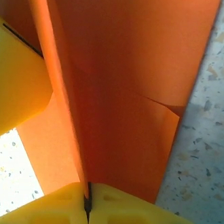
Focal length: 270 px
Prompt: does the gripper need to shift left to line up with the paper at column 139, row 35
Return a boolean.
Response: False

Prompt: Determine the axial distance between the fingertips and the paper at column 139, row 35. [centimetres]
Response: Around 2.0 cm forward.

